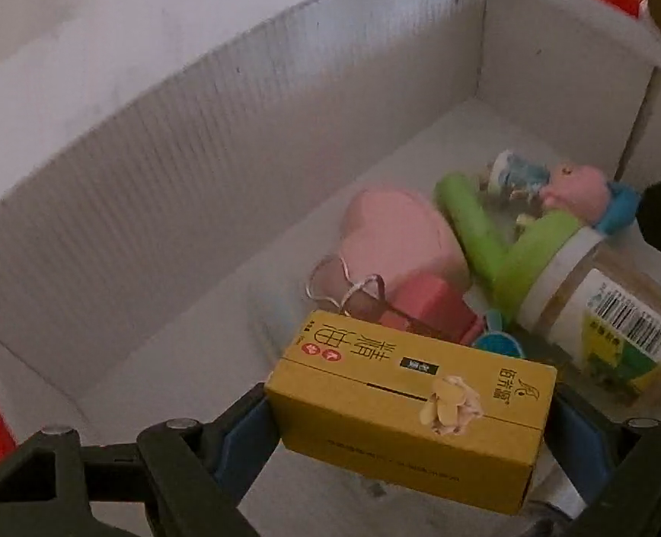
Question: Can you see a labelled jar? Return a boolean.
Answer: True

Question: What's the depth to the white box at pixel (234, 145)?
Answer: ~21.0 centimetres

Question: Give a pixel on a pink clip, and its distance along the optical axis in cm.
Answer: (430, 302), 19.9 centimetres

Question: distance camera the yellow carton at pixel (418, 404)
Answer: ~12.1 centimetres

